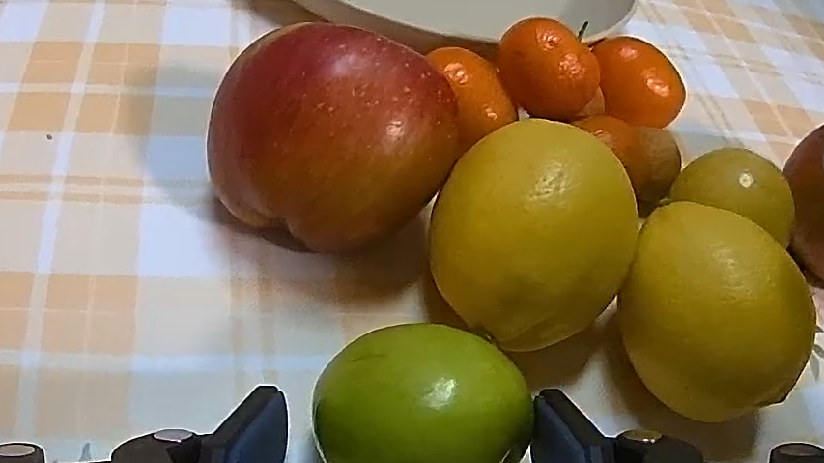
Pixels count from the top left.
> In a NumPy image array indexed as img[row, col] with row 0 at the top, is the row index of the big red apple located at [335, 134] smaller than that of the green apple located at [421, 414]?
yes
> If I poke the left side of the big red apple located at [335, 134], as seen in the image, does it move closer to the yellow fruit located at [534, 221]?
yes
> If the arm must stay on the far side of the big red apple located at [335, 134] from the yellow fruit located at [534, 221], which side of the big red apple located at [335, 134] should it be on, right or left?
left
